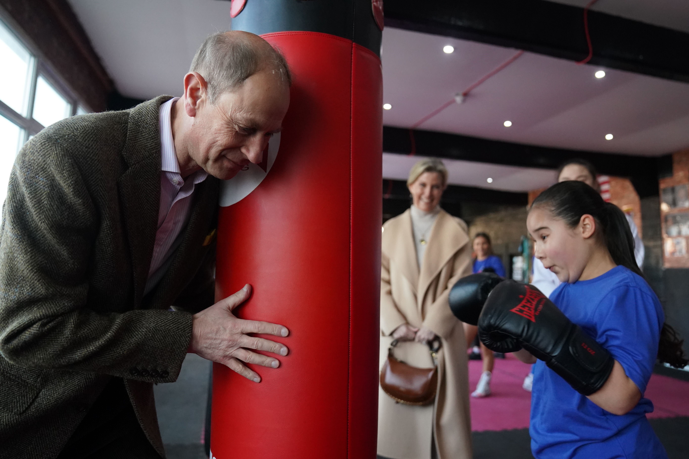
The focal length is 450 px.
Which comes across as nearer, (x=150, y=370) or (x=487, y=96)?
(x=150, y=370)

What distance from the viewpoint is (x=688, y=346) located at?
655 cm

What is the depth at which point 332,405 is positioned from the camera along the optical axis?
38.8 inches

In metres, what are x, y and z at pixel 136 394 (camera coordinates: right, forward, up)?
(-0.49, 1.07, -0.39)

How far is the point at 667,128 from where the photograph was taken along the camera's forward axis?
6.79 metres

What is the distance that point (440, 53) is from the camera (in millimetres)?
4703

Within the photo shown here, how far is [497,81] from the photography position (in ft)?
17.5

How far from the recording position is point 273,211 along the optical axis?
1021mm

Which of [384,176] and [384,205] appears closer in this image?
[384,176]

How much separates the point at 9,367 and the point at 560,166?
9.51 ft

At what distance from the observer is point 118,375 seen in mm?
940

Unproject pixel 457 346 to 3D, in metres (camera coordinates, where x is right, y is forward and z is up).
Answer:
(0.58, 2.30, -0.59)

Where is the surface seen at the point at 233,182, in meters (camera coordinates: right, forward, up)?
(-0.27, 1.11, 0.12)

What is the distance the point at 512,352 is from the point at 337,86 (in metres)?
0.95

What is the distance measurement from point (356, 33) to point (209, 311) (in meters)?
0.74

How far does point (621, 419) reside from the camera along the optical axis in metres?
1.22

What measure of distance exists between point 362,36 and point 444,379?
1.70 meters

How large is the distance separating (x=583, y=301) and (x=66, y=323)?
1318 millimetres

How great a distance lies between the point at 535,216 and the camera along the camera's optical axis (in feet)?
4.66

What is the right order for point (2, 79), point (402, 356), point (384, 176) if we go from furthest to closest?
1. point (384, 176)
2. point (2, 79)
3. point (402, 356)

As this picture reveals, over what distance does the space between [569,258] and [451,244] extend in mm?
1080

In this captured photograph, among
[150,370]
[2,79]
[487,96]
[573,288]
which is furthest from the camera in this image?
[487,96]

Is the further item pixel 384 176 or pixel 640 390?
pixel 384 176
